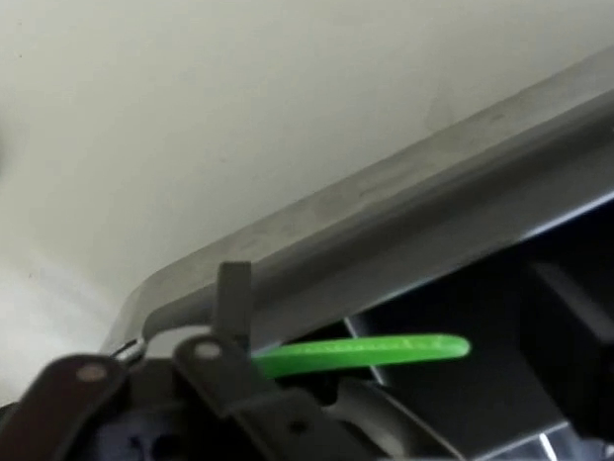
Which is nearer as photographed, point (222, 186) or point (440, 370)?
point (440, 370)

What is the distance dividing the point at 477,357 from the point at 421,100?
0.137m

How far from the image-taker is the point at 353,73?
1.017 feet

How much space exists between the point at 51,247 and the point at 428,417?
208 mm

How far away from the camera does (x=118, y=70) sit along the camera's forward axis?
0.308 metres

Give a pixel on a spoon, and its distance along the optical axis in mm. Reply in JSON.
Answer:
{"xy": [394, 426], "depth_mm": 175}

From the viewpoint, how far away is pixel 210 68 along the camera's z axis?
309 millimetres

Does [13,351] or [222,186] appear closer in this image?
[222,186]

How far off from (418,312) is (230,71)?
0.136m

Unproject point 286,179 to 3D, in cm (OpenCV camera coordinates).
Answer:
(-1.0, -2.3, 32.4)

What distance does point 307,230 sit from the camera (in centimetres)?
21.4

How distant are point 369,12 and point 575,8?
0.274 feet

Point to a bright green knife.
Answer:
[365,354]

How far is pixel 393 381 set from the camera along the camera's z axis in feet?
0.672

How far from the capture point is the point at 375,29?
0.304m

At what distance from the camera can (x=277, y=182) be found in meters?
0.324

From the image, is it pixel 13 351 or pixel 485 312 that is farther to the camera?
pixel 13 351

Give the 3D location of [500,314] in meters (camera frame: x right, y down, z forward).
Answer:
(0.057, 0.025, 0.222)

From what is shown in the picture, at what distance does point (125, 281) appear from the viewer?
0.339 meters
